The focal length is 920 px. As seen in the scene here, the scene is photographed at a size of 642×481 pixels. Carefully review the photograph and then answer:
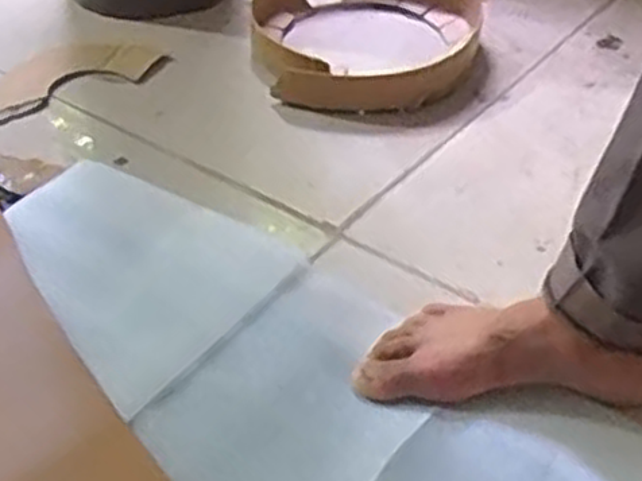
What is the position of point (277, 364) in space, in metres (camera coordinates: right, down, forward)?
(-0.036, 0.101, 0.754)

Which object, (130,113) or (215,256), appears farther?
(130,113)

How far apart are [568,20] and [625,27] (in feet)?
0.243

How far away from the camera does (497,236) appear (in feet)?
2.938

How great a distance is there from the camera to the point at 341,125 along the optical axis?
40.36 inches

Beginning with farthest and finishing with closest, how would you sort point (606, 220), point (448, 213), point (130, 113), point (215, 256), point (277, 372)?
1. point (130, 113)
2. point (448, 213)
3. point (215, 256)
4. point (277, 372)
5. point (606, 220)

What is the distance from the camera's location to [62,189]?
90.6 centimetres

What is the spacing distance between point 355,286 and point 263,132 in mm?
268

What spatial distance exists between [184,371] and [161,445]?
0.069 m

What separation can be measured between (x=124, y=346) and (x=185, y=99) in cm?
42.3

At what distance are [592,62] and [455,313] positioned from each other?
0.547 metres

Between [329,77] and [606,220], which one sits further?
[329,77]

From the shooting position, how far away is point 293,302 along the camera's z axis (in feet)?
2.639

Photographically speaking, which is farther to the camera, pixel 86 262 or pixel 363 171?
pixel 363 171

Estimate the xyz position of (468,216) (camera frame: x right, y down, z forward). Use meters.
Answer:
(0.146, -0.025, 0.926)

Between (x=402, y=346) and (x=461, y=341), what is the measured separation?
4.8cm

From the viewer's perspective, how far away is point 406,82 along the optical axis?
1088mm

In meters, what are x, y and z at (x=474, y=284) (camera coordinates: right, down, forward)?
(0.139, 0.040, 0.855)

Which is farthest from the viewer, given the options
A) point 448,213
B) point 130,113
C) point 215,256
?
point 130,113

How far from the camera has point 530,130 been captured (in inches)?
41.19

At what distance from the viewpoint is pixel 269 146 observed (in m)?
0.993

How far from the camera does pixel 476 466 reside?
2.218 feet

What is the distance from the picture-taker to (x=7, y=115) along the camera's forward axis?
1.047 meters
